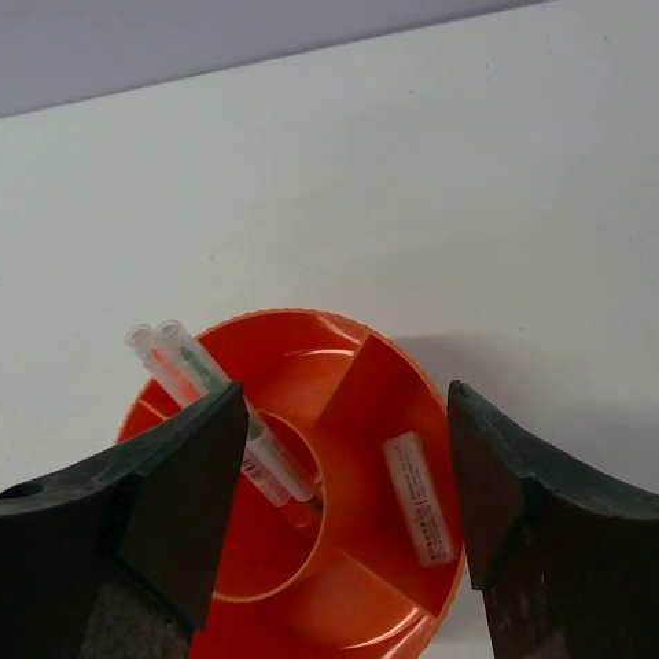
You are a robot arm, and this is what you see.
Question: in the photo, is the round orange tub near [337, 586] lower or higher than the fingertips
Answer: In the photo, the round orange tub near [337, 586] appears lower than the fingertips.

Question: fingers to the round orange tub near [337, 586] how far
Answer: 13.3 centimeters from the fingertips.

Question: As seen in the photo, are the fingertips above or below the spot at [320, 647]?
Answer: The fingertips appear above the spot at [320, 647] in the photo.

